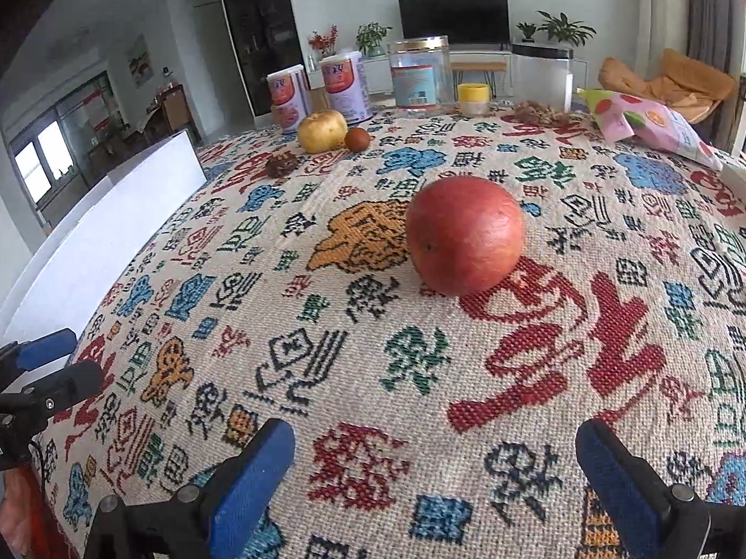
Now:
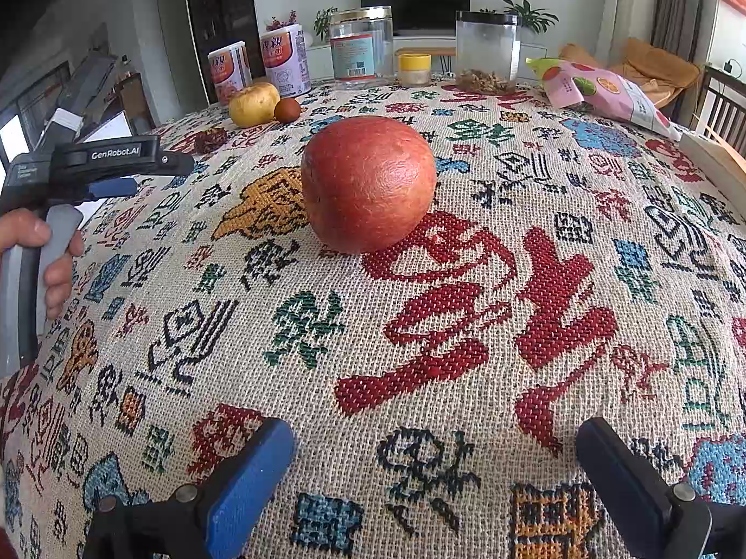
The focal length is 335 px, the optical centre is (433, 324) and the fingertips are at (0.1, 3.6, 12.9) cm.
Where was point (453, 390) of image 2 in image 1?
[542, 413]
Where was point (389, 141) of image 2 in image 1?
[494, 207]
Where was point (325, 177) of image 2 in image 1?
[439, 235]
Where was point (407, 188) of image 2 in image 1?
[507, 248]
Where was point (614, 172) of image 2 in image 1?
[664, 212]
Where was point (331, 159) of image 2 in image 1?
[444, 220]
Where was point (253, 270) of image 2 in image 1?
[357, 304]
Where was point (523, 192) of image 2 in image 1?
[590, 240]
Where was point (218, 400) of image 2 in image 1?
[338, 420]
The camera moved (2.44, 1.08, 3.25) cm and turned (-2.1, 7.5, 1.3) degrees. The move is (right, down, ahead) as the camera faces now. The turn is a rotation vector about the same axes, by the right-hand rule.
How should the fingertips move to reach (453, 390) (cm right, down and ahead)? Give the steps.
In image 1: (542, 413)
Lens distortion: too large to triangulate
Depth by eye ≈ 12.0 cm
Right of the camera = (x - centre x) × depth / focal length = (453 - 433) × 12.0 / 335 = 0.7 cm
Down from the camera = (y - centre y) × depth / focal length = (390 - 324) × 12.0 / 335 = 2.4 cm
Offset = (right, down, depth) - fingertips = (0.7, 2.4, 12.0) - (0.1, 3.6, 12.9) = (0.6, -1.2, -0.9) cm
Between the fingers? maybe
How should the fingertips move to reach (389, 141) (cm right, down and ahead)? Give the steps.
In image 1: (494, 207)
Lens distortion: too large to triangulate
Depth by eye ≈ 11.9 cm
Right of the camera ≈ -1.8 cm
Down from the camera ≈ -7.4 cm
Offset = (right, down, depth) - fingertips = (-1.8, -7.4, 11.9) - (0.1, 3.6, 12.9) = (-1.9, -11.0, -1.0) cm
Between the fingers? no
